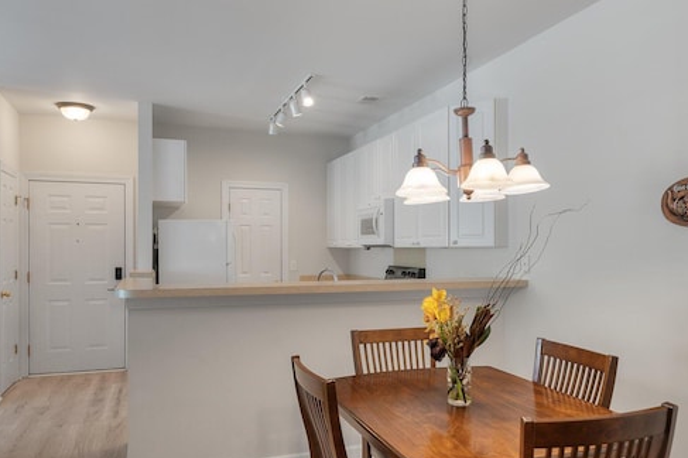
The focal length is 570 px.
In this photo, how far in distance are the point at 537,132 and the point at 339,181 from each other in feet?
9.46

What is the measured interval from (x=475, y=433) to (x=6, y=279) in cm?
484

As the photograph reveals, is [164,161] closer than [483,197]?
No

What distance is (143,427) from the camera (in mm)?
2983

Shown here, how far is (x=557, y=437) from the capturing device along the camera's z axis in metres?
1.21

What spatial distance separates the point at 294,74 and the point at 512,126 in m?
1.62

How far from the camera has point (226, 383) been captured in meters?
3.11

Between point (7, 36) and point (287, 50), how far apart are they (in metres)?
1.67

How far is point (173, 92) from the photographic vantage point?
473 cm

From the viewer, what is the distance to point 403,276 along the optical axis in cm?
506

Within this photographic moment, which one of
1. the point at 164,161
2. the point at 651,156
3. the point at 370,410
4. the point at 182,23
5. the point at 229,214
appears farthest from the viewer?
the point at 229,214

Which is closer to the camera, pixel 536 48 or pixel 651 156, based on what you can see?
pixel 651 156

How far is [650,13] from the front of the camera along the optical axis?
264 cm

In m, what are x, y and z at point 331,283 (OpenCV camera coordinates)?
(-0.07, 0.31, 3.19)

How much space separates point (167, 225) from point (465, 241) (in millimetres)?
2857

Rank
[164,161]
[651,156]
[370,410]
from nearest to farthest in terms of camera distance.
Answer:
[370,410]
[651,156]
[164,161]

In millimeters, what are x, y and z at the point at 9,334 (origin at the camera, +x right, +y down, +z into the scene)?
(-2990, 949, 5222)

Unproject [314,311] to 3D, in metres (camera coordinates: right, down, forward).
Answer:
(-0.17, 0.48, 3.26)

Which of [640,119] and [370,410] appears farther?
[640,119]

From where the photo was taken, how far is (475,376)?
7.76 ft

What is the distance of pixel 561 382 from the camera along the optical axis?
7.32 ft

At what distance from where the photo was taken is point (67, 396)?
4.93 meters

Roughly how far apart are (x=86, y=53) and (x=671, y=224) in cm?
361
